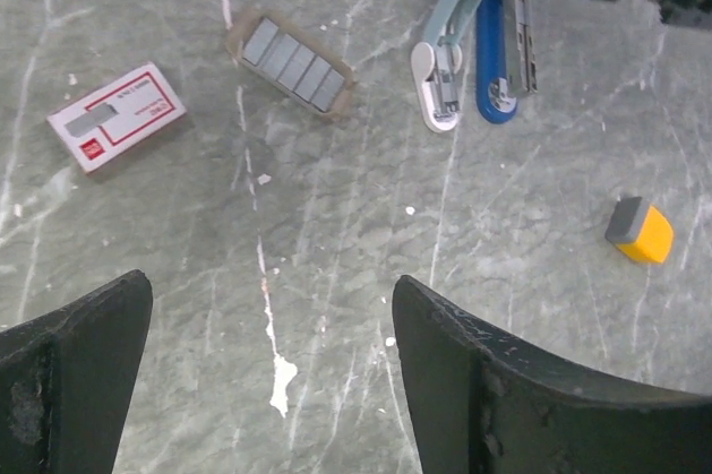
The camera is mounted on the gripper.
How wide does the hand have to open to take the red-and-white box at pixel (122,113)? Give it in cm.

3.7 centimeters

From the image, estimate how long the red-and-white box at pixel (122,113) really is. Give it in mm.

I make the red-and-white box at pixel (122,113) about 67 millimeters.

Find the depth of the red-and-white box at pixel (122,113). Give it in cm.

Roughly 27.9 centimeters from the viewpoint.

